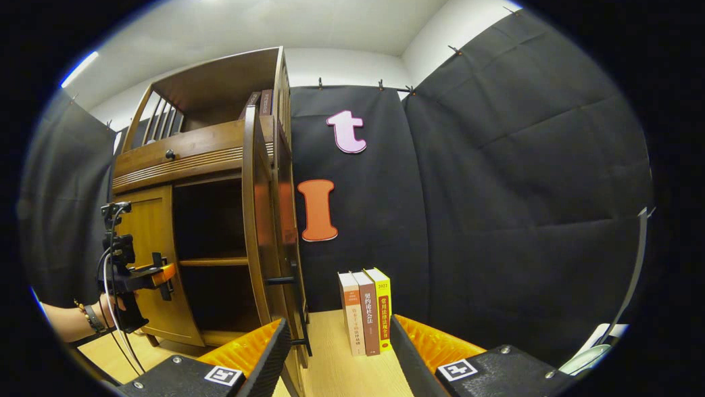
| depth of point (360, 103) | 45.8in |
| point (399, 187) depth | 42.5in |
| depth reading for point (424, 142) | 44.1in |
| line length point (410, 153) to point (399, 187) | 9.4in |
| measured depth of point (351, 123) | 43.7in |
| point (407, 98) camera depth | 49.0in |
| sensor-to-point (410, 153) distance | 44.5in |
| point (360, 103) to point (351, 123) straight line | 7.6in |
